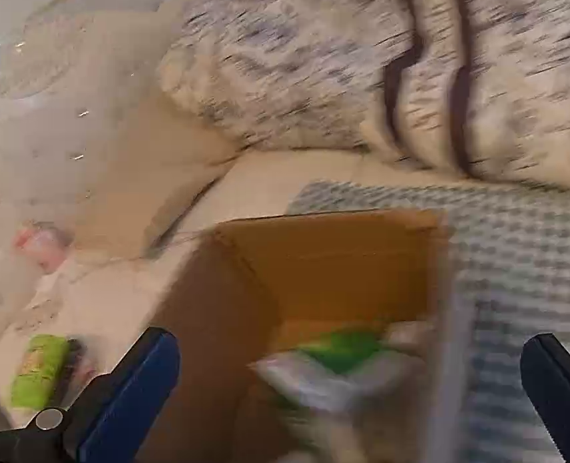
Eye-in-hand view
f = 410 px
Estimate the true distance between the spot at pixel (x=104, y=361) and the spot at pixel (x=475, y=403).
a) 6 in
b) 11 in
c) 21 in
c)
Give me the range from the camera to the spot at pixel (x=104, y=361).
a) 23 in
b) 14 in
a)
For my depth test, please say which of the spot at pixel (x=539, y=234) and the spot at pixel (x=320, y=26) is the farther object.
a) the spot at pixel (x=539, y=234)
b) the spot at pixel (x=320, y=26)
b)
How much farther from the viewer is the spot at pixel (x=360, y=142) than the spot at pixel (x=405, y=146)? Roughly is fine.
3 in
